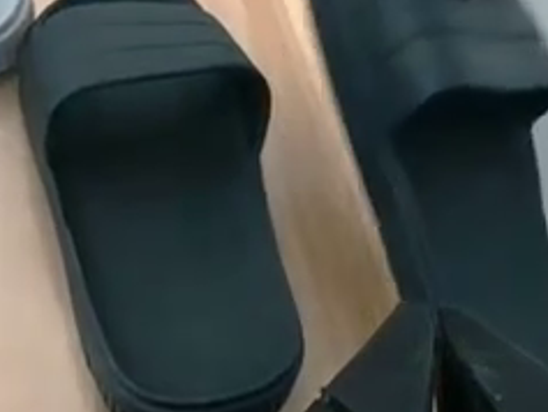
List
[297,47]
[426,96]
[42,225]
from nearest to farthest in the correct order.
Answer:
[426,96], [42,225], [297,47]

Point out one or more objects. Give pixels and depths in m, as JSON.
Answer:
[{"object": "slide", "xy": [440, 130], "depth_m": 0.266}]

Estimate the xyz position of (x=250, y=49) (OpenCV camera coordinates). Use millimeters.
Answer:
(-12, -86, 418)

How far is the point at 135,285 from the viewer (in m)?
0.275

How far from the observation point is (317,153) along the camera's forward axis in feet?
1.243

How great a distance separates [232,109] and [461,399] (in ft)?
0.839

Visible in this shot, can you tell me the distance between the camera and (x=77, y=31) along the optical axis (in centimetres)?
32.5

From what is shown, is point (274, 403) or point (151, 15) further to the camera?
point (151, 15)

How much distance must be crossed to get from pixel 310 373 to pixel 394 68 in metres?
0.125

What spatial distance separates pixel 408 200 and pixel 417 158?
15 millimetres

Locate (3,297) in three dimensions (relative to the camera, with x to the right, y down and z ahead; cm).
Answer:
(-9.9, 3.4, 29.1)

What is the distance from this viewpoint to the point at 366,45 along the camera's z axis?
26.6 cm

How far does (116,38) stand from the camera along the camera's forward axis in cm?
31.8

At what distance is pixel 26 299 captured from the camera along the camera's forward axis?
29.2 centimetres

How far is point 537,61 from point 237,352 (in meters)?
0.150

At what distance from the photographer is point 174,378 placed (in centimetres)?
25.6

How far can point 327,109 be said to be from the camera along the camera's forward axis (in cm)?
40.2
